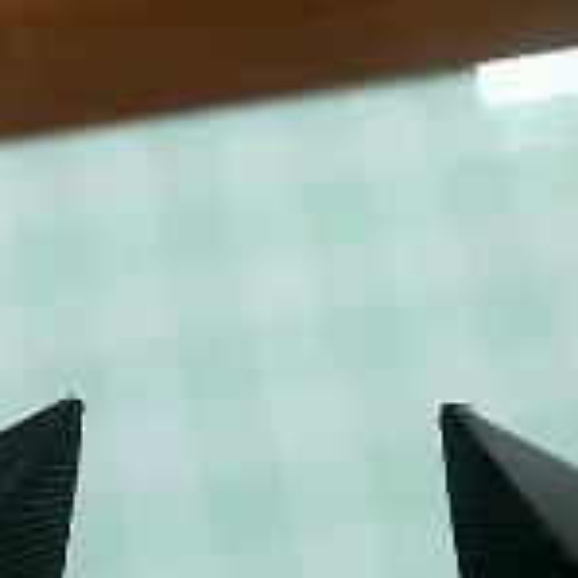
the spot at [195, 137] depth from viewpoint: 0.525 metres
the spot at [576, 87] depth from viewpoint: 0.546 metres
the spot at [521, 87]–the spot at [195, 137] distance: 0.192 metres
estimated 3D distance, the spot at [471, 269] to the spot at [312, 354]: 0.098 metres
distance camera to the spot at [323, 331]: 0.480 metres
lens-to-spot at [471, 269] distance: 0.496 metres
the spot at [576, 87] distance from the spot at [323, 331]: 0.215 metres
